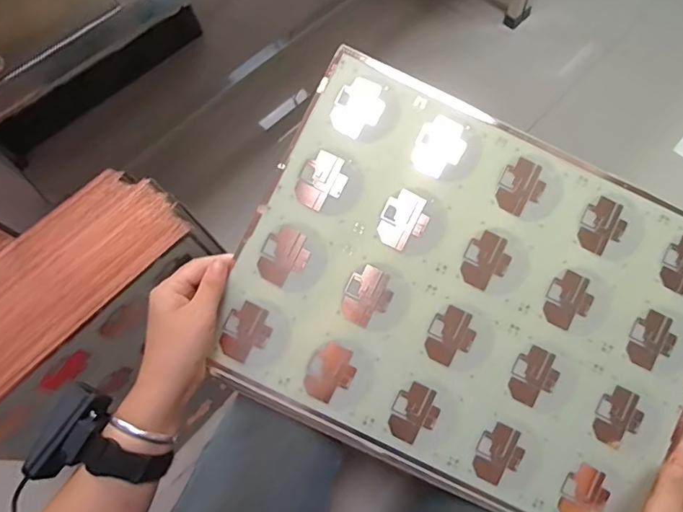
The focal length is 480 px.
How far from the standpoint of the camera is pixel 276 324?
46.0 centimetres

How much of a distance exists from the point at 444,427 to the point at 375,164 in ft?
0.847

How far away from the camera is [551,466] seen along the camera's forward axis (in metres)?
0.424

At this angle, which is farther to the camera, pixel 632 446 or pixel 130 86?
pixel 130 86

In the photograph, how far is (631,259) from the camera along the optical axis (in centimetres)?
42.3

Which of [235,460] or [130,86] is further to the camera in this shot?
[130,86]

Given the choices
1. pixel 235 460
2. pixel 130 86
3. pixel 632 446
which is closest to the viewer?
pixel 632 446

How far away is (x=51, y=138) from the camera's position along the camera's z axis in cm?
119.5

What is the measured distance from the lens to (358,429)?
0.447 meters

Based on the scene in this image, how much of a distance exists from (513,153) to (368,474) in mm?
664

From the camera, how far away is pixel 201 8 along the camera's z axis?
126.0cm

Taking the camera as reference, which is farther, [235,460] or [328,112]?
[235,460]

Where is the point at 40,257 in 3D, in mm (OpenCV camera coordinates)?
(-345, 1, 606)

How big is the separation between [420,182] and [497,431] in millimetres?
246

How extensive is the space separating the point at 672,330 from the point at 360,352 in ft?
0.975

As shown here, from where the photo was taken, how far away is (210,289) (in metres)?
0.441

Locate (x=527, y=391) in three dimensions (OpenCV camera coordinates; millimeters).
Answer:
(177, 127, 431)

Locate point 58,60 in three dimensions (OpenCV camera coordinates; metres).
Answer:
(-0.277, -0.196, 0.514)

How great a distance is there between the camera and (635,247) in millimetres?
423

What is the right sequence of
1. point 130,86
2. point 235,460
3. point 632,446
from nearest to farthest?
point 632,446, point 235,460, point 130,86

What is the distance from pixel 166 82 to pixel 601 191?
3.829 feet

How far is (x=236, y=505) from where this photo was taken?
1.665 ft

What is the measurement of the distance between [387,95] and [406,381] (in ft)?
0.900
